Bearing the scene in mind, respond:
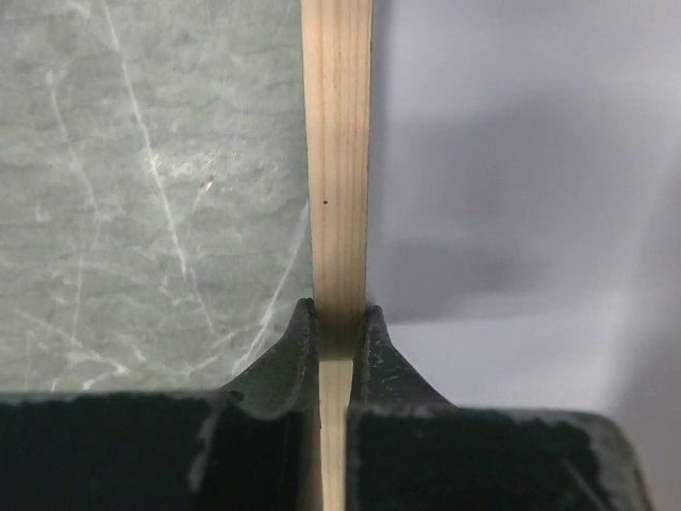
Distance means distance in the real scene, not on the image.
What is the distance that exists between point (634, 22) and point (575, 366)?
0.380ft

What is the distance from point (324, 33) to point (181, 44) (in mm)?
50

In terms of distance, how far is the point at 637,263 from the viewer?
146mm

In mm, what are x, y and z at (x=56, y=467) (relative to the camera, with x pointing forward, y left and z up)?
(32, 19, -14)

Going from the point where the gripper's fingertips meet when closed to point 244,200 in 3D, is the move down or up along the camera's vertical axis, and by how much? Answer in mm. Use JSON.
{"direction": "up", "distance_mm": 36}

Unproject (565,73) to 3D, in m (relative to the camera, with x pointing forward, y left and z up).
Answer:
(0.118, -0.060, 0.048)

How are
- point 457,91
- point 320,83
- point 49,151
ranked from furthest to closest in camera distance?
point 49,151 → point 457,91 → point 320,83

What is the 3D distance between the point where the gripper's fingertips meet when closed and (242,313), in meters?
0.04

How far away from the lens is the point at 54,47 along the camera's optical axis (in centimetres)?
12.6

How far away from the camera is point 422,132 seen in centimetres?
12.7

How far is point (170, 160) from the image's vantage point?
0.464 ft

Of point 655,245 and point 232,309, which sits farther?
point 232,309

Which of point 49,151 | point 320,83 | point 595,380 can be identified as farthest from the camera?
point 595,380

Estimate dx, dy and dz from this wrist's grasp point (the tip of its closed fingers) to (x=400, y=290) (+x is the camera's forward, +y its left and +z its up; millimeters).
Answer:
(3, -17, 7)

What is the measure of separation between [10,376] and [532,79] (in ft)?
0.73

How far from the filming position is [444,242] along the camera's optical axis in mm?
143

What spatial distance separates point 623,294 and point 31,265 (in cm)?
20.5

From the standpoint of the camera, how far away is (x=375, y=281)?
151 millimetres

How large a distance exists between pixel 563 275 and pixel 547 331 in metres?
0.02

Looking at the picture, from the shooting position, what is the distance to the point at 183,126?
136 mm

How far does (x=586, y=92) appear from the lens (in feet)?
0.40

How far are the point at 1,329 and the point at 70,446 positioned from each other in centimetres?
18.5

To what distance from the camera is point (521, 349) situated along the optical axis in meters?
0.16

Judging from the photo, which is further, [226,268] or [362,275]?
[226,268]

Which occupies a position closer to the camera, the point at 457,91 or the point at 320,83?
the point at 320,83

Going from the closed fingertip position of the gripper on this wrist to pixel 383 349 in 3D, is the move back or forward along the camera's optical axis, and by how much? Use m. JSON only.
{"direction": "back", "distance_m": 0.047}

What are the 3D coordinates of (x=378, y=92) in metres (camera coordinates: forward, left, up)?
(0.122, -0.010, 0.044)
